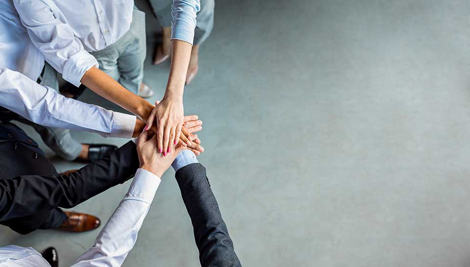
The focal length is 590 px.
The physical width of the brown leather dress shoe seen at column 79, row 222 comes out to 0.3 feet.
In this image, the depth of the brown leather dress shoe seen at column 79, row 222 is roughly 9.7 feet.
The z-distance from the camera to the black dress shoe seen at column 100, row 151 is 10.4 feet.
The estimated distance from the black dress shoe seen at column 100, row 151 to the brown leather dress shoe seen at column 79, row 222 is 1.4 feet.
